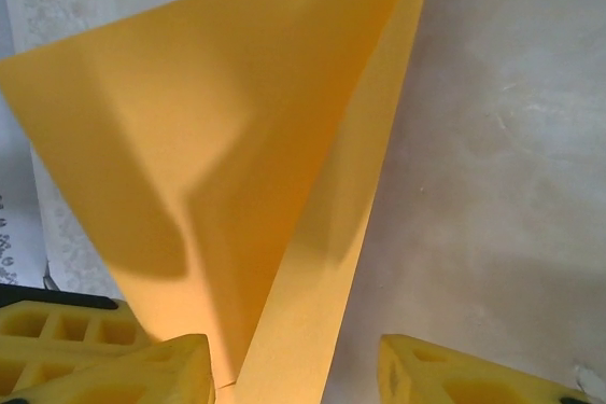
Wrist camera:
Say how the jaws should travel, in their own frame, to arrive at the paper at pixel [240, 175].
0.012 m to the left, 0.036 m up, 0.018 m forward
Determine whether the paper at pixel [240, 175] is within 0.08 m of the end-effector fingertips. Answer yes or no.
yes
